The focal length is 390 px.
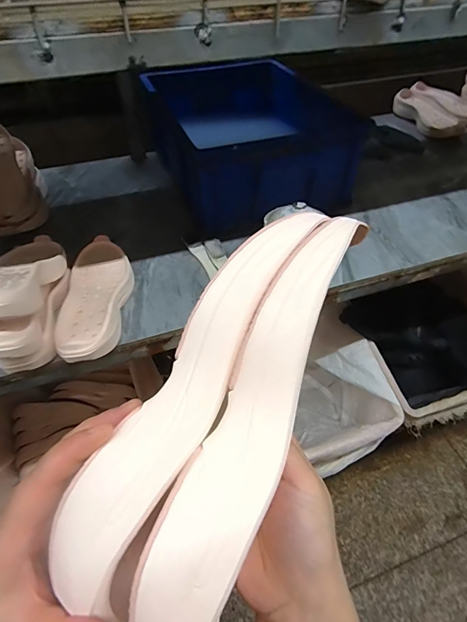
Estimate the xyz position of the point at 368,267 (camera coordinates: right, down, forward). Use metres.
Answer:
(0.243, -0.079, 0.696)

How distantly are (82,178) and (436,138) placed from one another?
94.6cm

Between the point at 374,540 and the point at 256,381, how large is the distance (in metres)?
1.307

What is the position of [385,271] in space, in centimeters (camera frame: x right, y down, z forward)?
(26.8, -7.0, 68.6)

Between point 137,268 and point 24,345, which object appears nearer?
point 24,345

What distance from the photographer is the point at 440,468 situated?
137.4cm

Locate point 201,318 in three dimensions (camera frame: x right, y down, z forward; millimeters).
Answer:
(-17, 4, 213)

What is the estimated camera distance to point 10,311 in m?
0.442

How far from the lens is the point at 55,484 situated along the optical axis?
19.2 centimetres

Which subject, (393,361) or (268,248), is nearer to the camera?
(268,248)

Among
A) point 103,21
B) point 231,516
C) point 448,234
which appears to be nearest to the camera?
point 231,516

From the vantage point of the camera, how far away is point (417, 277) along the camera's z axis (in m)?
0.716

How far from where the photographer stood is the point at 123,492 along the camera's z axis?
0.186 meters

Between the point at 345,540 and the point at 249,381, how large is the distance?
1288 mm

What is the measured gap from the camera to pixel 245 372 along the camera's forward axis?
0.201 metres

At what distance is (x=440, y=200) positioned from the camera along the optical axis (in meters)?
0.843

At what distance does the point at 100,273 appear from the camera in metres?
0.661

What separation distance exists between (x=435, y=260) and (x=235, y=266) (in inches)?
24.41

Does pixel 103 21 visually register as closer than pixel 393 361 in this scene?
Yes

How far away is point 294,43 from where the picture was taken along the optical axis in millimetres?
370

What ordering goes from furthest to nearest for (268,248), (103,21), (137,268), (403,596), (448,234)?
(403,596) > (448,234) > (137,268) > (103,21) > (268,248)

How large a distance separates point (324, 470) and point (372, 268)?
0.585 metres

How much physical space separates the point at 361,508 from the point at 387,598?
0.244 meters
